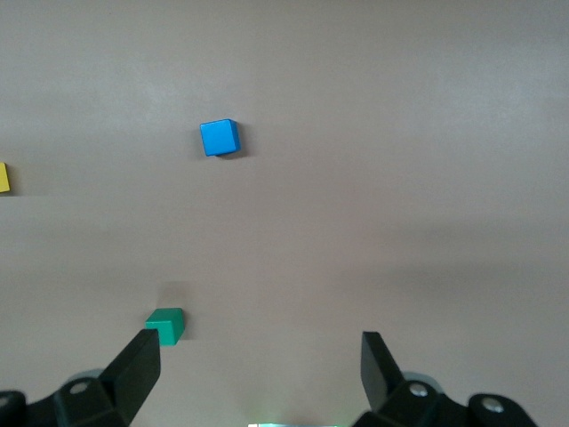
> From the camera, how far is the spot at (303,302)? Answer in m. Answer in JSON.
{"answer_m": 0.625}
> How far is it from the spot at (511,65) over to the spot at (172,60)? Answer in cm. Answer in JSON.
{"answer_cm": 53.6}
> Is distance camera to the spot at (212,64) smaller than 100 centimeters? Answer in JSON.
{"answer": true}
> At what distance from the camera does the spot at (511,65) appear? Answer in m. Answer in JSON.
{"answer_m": 0.534}
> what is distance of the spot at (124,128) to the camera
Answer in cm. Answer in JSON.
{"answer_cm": 57.4}
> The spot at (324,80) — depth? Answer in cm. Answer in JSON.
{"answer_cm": 54.8}
